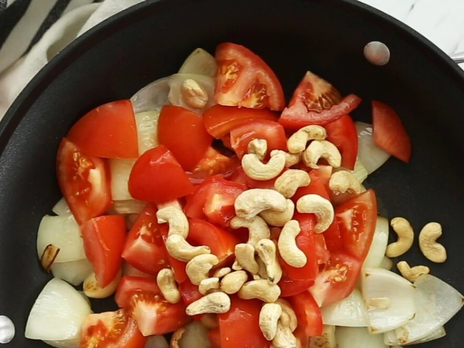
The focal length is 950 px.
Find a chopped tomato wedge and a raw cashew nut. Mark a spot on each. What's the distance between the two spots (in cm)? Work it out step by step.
Chopped tomato wedge: at (82, 182), depth ~ 50.6 cm
Raw cashew nut: at (259, 202), depth ~ 47.7 cm
Difference in the image plane ~ 9.5 cm
Depth difference = 50.6 - 47.7 = 2.9 cm
Total distance = sqrt(difference in the image plane**2 + depth difference**2) = sqrt(9.5**2 + 2.9**2) = 9.9 cm
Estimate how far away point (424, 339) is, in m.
0.526
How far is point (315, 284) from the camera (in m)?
0.501
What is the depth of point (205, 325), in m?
0.511
